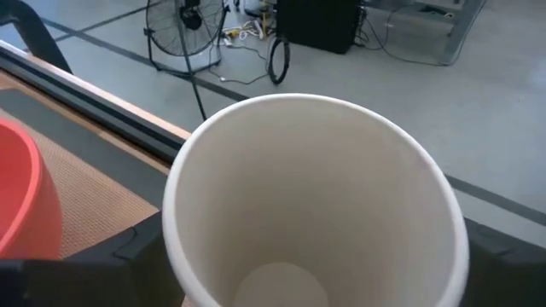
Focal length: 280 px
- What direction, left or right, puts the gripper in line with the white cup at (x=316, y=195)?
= right
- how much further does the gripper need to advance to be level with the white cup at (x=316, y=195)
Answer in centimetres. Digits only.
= 1.8
